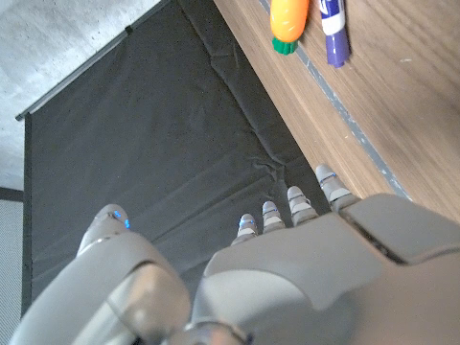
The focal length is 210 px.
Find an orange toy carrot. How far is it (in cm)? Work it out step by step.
Position in the image: (288, 28)
Endpoints: (271, 27), (304, 27)
Apparent size = 304 - 271 = 33 px
True size ~ 3.3 cm
Distance from the camera = focal length * true size / apparent size = 210 * 3.3 / 33 = 21.0 cm
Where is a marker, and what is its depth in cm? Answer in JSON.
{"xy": [333, 28], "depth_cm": 17.4}
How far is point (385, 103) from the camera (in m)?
0.179
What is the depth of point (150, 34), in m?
0.797
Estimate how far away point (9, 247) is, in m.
1.162
